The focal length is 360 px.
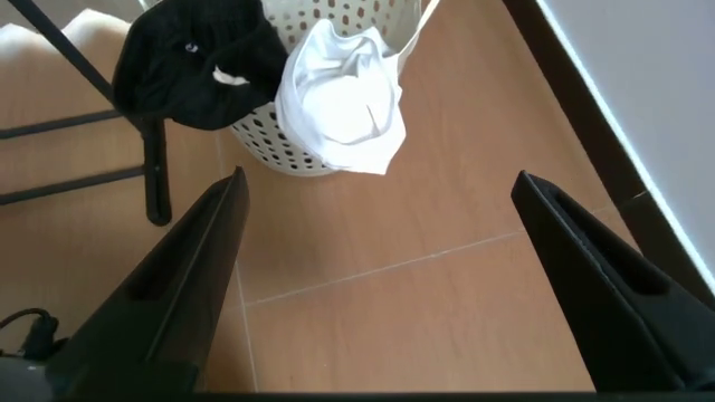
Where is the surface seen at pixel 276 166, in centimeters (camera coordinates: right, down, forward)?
(-16.6, -7.0, 75.3)

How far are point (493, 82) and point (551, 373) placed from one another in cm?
67.3

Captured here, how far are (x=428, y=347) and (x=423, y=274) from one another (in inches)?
5.47

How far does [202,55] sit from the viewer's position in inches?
19.59

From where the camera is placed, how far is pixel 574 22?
0.819 meters

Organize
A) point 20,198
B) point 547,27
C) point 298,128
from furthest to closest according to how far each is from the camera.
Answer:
point 547,27 > point 20,198 > point 298,128

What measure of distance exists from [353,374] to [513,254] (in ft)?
1.320

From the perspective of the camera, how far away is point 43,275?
0.707 m

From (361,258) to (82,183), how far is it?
61.8cm

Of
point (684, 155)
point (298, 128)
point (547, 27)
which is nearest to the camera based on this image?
point (298, 128)

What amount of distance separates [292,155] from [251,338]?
351mm

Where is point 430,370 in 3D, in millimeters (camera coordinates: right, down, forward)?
(137, 314, 669)

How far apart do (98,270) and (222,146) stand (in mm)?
353

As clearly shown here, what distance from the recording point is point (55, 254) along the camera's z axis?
0.723 meters

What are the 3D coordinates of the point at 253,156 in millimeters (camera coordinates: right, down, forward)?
(-233, -98, 814)

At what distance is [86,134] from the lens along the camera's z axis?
32.31 inches

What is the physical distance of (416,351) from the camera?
2.232 ft

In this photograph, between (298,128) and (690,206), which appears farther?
(690,206)

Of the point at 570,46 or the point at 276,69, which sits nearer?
the point at 276,69

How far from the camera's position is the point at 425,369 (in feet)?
2.197

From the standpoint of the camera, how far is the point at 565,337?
697mm

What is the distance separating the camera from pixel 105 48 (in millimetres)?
913
